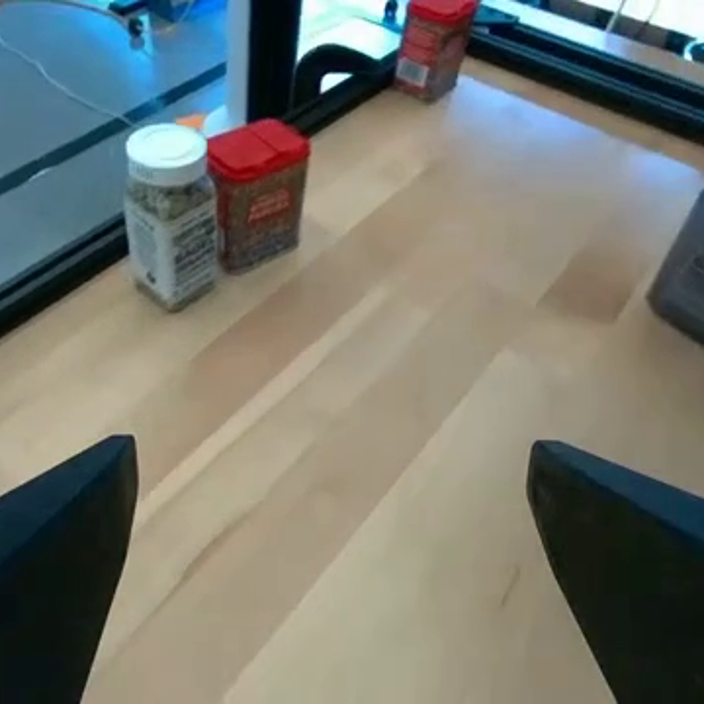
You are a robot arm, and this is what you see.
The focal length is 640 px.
Would it be wrong to say the white-lidded jar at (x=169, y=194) is in the left half of the picture?
No.
Would a gripper nudging the white-lidded jar straight to the image's vertical midline push it left or right?
Right.
